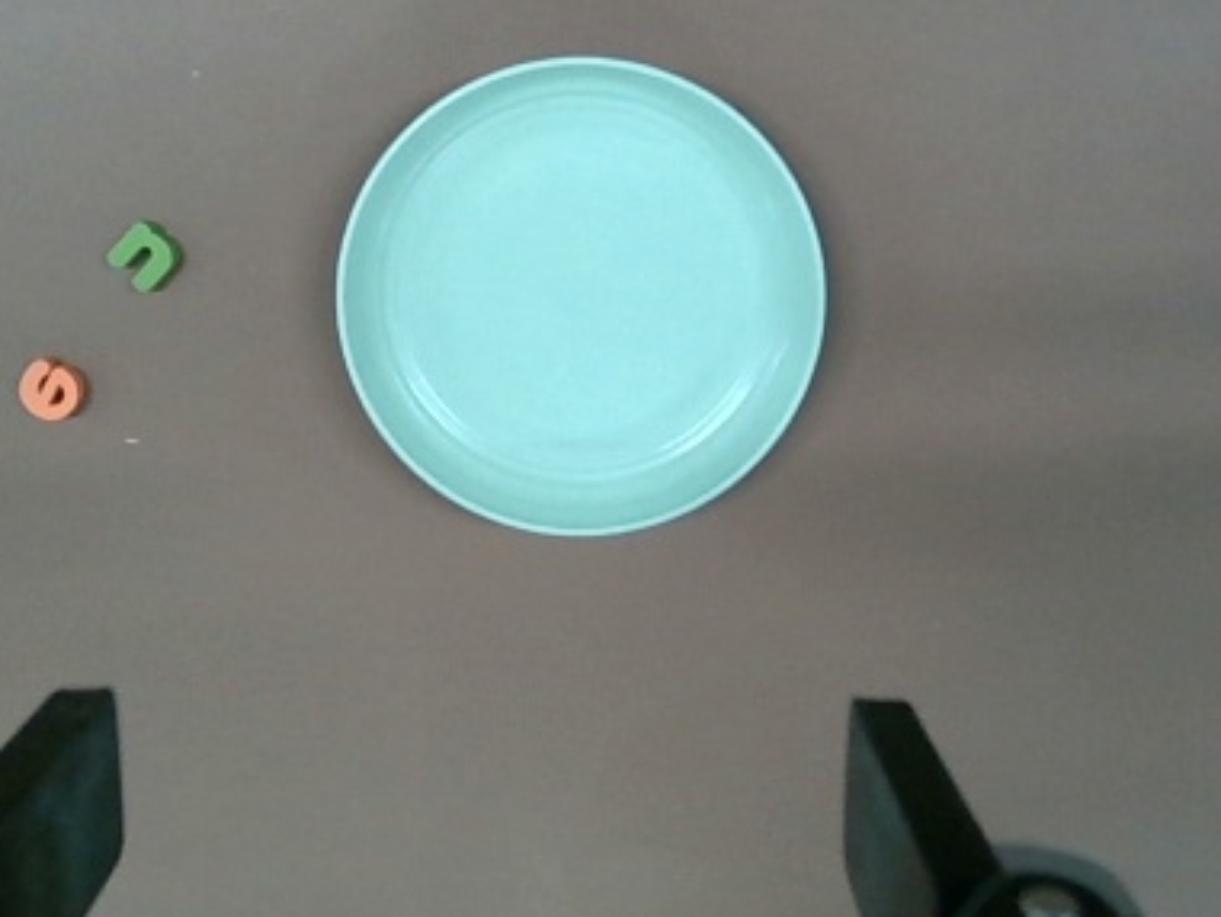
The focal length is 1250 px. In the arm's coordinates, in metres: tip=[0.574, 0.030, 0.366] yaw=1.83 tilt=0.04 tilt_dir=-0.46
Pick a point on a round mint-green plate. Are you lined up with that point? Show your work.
Round mint-green plate: at (578, 254)
Going straight down, the gripper lands at: (565, 288)
Error right in the picture ≈ 0.006 m
Error up in the picture ≈ 0.014 m
Picture right, in the arm's axes = (cos(yaw), sin(yaw)) = (cos(1.83), sin(1.83)) = (-0.256, 0.967)
Picture up, in the arm's axes = (-sin(yaw), cos(yaw)) = (-0.967, -0.256)
Move = error right × picture right + error up × picture up = 0.006 × (-0.256, 0.967) + 0.014 × (-0.967, -0.256) = (-0.015, 0.002) m
Goal = tip + move = (0.574, 0.030) + (-0.015, 0.002) = (0.559, 0.032) m
Distance to move = √((-0.015)² + 0.002²) = 0.015 m
Lined up (within 0.02 m)? 0.015 < 0.02, so yes
